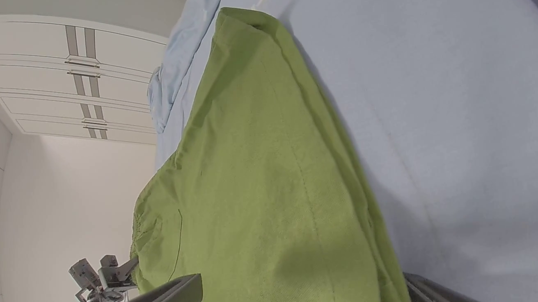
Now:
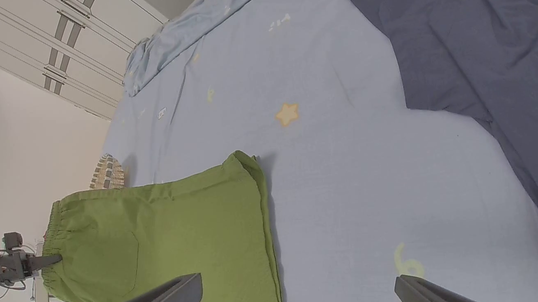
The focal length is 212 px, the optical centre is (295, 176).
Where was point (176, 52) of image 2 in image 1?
[178, 80]
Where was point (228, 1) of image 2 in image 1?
[203, 2]
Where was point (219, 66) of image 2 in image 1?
hidden
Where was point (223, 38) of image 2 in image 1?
[206, 54]
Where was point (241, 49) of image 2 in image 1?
hidden
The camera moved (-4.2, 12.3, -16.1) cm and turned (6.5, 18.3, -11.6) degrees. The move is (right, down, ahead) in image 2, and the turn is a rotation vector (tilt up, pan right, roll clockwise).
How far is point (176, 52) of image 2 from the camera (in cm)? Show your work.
Same point in image 1: (178, 80)
Lens distortion: too large to triangulate
Estimated depth ≈ 64.6 cm
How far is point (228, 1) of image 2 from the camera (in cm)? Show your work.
Same point in image 1: (203, 2)
Lens distortion: too large to triangulate
Estimated depth ≈ 50.1 cm
